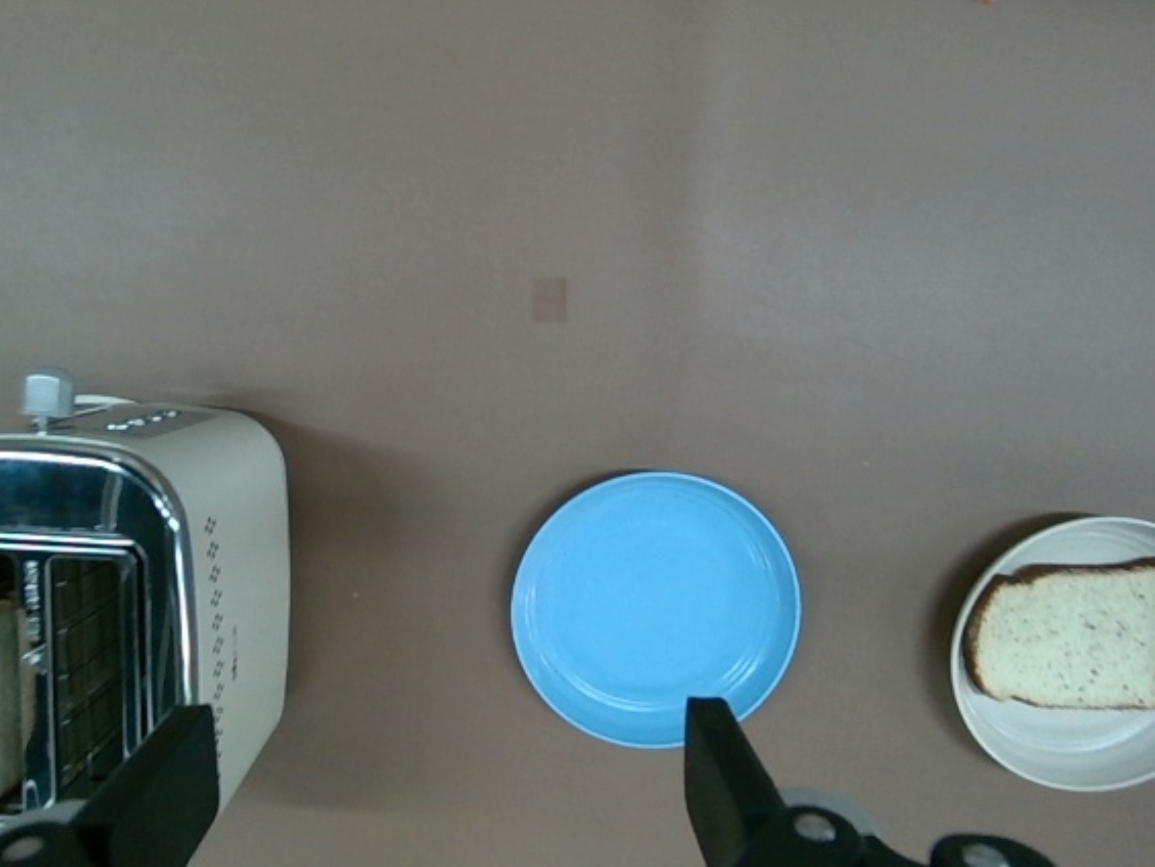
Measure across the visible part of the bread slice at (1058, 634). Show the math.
Physical size ≈ 10.0 cm
Edge pixels: (1058, 567), (1058, 706)
Size in the image = 706 − 567 = 139 px
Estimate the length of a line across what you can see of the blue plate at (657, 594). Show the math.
Physical size ≈ 19.8 cm
Edge pixels: (524, 664), (788, 550)
Size in the image = √((788 − 524)² + (664 − 550)²) = 288 px
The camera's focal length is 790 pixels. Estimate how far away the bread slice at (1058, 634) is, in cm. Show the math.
Depth = focal length × physical size / size in the image = 790 × 10.0 / 139 = 56.8 cm
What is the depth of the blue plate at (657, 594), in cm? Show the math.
Depth = focal length × physical size / size in the image = 790 × 19.8 / 288 = 54.3 cm
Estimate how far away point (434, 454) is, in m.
0.555
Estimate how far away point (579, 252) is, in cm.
53.6
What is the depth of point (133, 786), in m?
0.119
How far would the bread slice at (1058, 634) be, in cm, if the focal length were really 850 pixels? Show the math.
Depth = focal length × physical size / size in the image = 850 × 10.0 / 139 = 61.2 cm
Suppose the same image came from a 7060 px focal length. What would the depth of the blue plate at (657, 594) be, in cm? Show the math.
Depth = focal length × physical size / size in the image = 7060 × 19.8 / 288 = 485.4 cm
